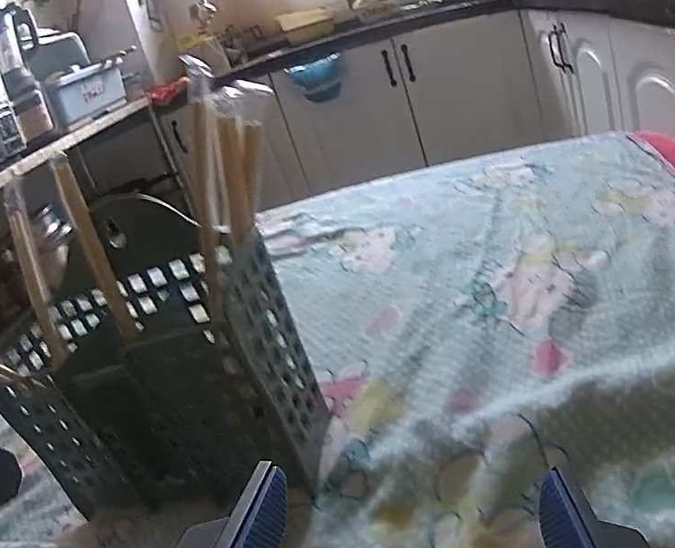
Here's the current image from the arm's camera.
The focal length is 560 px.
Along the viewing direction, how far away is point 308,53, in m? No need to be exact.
1.71m.
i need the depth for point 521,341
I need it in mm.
322mm.
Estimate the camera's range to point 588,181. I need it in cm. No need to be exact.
51cm.
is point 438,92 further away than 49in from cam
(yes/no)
Yes.
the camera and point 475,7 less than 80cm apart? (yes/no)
No.
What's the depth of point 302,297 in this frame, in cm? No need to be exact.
47cm.
